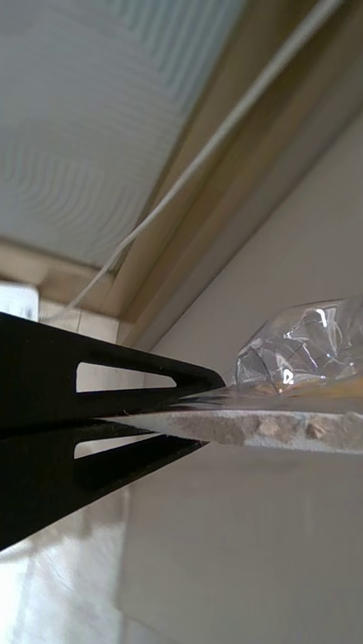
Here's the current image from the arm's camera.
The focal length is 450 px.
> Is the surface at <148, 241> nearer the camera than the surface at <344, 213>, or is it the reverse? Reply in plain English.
The surface at <148, 241> and the surface at <344, 213> differ in depth, and the closer of them is the surface at <344, 213>.
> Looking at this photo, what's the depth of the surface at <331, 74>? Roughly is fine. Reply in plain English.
From the viewpoint of this photo, the surface at <331, 74> is 35cm away.
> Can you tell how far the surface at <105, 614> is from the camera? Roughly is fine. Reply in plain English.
The distance from the camera to the surface at <105, 614> is 61cm.
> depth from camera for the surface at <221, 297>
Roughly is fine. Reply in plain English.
In this image, the depth of the surface at <221, 297> is roughly 51cm.
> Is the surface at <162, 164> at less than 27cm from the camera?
no
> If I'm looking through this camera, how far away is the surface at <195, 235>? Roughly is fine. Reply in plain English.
The surface at <195, 235> appears at a camera distance of 53cm.
